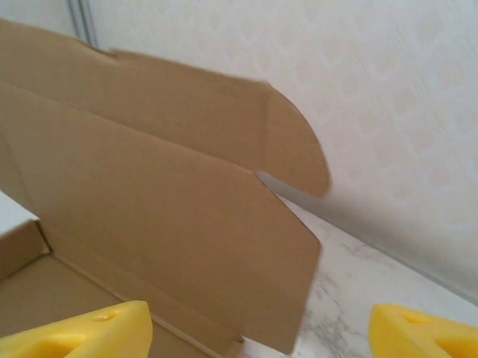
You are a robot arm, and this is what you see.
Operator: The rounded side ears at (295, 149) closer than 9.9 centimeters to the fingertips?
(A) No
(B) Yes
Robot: (B)
